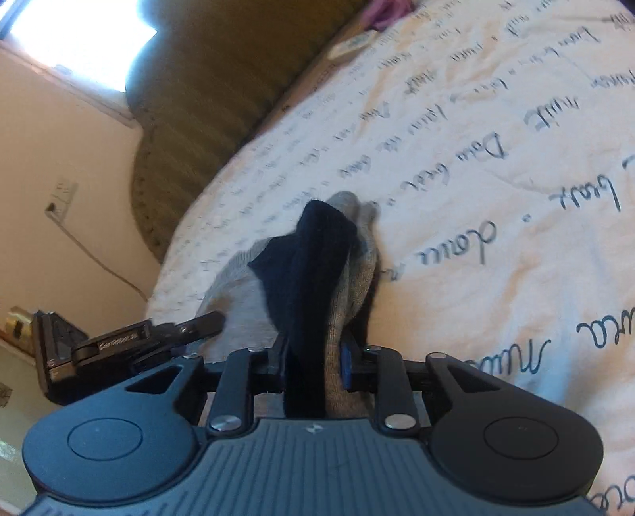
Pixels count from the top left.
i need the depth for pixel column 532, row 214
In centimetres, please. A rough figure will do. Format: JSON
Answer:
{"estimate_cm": 11}
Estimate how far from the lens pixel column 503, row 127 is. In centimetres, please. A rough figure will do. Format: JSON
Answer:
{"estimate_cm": 14}
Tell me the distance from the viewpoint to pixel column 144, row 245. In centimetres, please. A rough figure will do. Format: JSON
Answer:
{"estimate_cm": 94}
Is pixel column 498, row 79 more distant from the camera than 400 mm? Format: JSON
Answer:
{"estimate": false}
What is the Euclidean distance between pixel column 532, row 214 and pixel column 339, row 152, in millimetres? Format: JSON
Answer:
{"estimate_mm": 236}
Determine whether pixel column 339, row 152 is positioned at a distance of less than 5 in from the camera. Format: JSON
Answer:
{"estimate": false}
